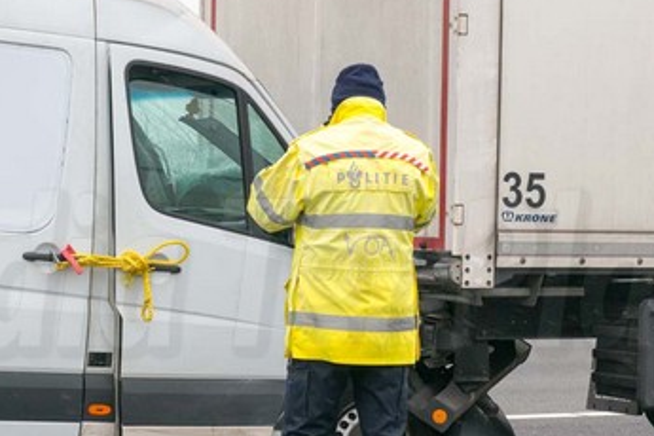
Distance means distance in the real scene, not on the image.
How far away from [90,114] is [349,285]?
167cm

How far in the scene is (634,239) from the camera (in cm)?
876

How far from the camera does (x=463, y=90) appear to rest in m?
8.33

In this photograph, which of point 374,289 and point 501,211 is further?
point 501,211

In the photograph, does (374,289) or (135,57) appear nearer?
(374,289)

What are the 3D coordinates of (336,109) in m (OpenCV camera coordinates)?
(0.03, -0.38, 7.12)

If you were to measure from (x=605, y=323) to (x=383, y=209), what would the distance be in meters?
2.53

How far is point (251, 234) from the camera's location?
837cm

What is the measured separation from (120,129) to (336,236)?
1.53 meters

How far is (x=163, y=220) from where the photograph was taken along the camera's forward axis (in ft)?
26.9

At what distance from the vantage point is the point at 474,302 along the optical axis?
28.5 feet

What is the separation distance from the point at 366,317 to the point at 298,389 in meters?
0.35

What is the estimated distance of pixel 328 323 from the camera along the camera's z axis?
22.6ft

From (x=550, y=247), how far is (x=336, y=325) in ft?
6.24

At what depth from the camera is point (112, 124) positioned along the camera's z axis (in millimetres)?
8113

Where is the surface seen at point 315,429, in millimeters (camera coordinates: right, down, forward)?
(-40, 734, 7001)

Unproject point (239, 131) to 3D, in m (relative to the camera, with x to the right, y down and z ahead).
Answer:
(-0.36, -0.36, 8.43)

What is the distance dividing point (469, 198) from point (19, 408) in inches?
79.6

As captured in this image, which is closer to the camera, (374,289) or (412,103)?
(374,289)

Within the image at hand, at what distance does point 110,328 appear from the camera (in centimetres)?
810

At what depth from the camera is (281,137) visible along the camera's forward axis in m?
8.53
